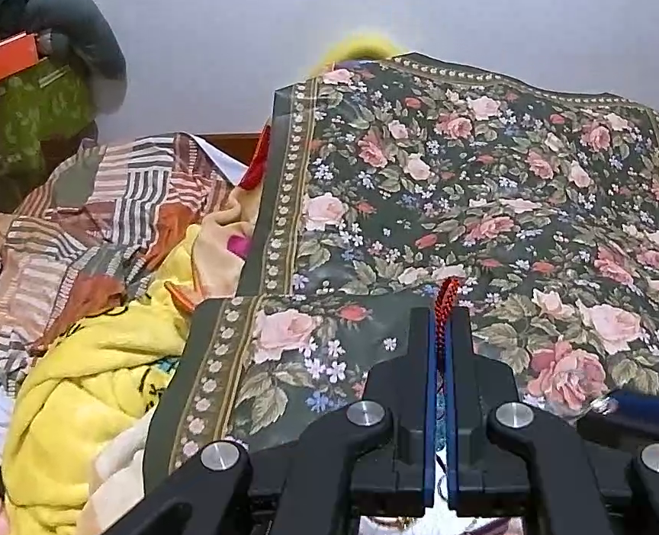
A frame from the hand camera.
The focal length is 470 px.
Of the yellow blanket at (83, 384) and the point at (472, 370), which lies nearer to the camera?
point at (472, 370)

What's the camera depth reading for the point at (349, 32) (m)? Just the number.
1.330

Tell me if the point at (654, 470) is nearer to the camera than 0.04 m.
No.

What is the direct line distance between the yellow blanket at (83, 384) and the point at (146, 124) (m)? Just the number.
1.419

